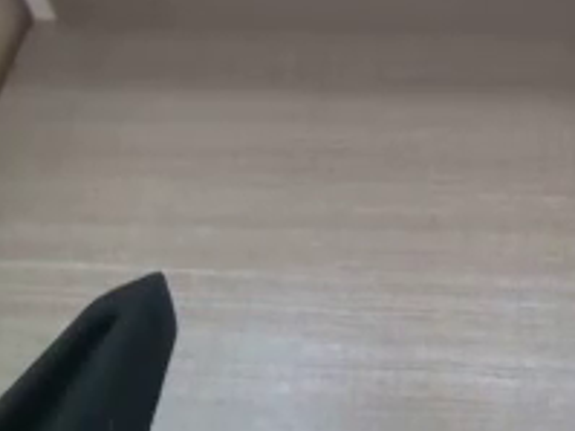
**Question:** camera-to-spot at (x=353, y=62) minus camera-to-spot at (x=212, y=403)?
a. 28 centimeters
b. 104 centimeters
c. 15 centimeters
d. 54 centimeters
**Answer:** c. 15 centimeters

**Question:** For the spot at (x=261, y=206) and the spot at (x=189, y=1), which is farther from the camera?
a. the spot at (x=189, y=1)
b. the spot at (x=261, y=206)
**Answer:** a. the spot at (x=189, y=1)

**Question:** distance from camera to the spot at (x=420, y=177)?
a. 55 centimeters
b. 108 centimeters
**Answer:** a. 55 centimeters

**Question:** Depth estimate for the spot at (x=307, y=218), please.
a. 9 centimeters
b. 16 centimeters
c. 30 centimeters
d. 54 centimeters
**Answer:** d. 54 centimeters

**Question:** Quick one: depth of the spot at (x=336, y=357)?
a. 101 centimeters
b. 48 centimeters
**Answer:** b. 48 centimeters

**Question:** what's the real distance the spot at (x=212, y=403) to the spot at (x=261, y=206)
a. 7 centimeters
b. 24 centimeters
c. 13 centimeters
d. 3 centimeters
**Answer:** c. 13 centimeters

